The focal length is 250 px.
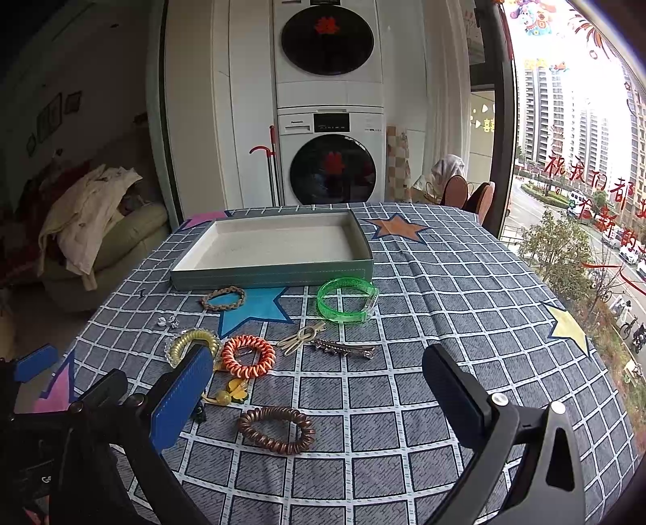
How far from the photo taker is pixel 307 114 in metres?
1.139

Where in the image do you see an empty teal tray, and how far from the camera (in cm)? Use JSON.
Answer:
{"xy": [274, 275], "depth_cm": 31.9}

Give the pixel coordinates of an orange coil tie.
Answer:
(248, 356)

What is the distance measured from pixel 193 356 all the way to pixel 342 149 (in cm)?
137.9

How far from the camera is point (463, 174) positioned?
0.915 meters

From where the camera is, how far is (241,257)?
1.318 ft

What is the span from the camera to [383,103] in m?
1.098

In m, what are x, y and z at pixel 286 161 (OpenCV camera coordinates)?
(-0.169, -0.641, 1.283)

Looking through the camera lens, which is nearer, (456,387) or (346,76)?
(456,387)

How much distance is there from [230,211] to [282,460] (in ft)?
1.997

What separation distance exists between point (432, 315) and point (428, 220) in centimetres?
33.7

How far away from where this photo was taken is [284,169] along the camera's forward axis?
51.50 inches

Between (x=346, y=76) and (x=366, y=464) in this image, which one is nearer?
(x=366, y=464)

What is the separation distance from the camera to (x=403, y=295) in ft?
1.001

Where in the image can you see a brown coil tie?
[276,429]

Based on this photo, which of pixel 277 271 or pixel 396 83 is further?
pixel 396 83

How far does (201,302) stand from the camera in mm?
303

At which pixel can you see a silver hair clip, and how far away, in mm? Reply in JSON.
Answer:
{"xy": [343, 348], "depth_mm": 234}

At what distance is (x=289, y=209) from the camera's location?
0.597 metres

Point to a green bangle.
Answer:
(347, 301)

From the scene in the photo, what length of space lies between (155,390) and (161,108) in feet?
4.409

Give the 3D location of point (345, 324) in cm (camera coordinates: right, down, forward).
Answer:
(3.2, 5.3, 27.1)
